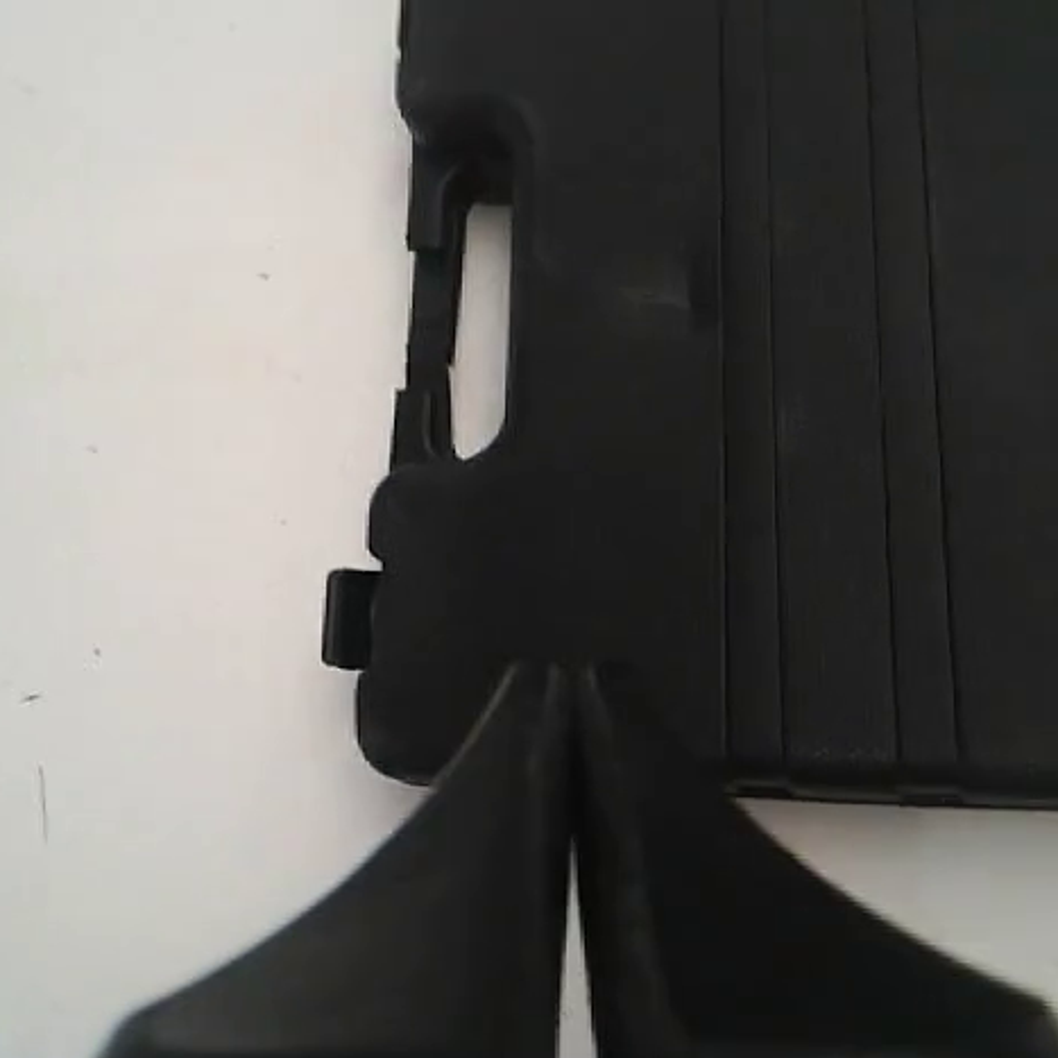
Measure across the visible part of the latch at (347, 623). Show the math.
True size ≈ 2.8 cm
Edges: (341, 669), (354, 570)
Size in the image = √((354 − 341)² + (669 − 570)²) = 100 px
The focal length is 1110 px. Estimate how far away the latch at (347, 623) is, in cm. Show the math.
Distance = focal length × true size ÷ size in the image = 1110 × 2.8 ÷ 100 = 31.1 cm
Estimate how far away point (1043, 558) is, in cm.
26.0
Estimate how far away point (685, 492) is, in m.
0.284
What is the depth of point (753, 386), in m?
0.286
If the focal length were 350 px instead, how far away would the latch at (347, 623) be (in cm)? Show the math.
Distance = focal length × true size ÷ size in the image = 350 × 2.8 ÷ 100 = 9.8 cm
